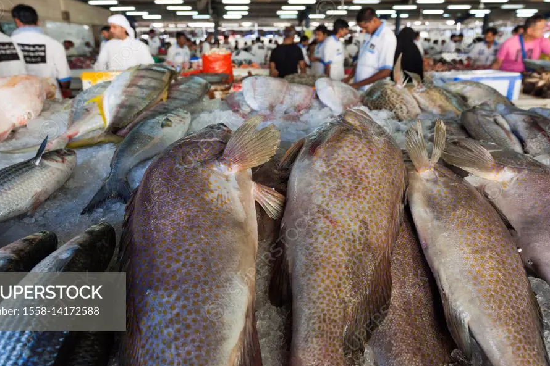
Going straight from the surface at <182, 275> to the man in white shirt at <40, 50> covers 2.96 meters.
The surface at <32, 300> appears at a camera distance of 0.75 meters.
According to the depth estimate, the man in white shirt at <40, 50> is 3.10 meters from the camera.
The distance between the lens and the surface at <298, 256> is 0.86 meters.
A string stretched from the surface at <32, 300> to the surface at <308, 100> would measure 1.33 meters.
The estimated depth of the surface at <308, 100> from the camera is 1.82 meters.
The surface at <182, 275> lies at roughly 0.76 meters from the camera.
